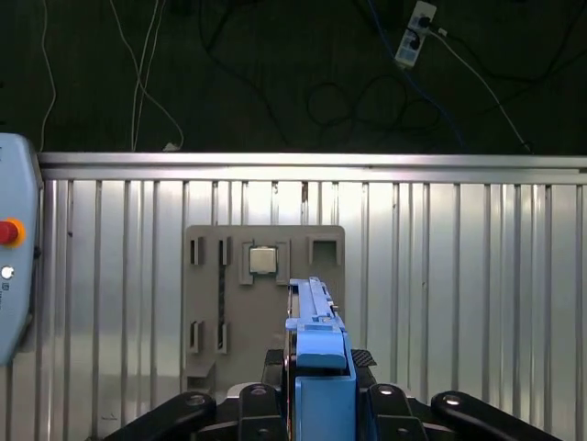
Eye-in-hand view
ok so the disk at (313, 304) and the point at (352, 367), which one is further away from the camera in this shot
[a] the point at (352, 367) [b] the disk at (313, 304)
b
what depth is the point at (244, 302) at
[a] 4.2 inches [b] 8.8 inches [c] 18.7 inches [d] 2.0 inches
c
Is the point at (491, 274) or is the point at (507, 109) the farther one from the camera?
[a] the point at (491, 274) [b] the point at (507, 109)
b
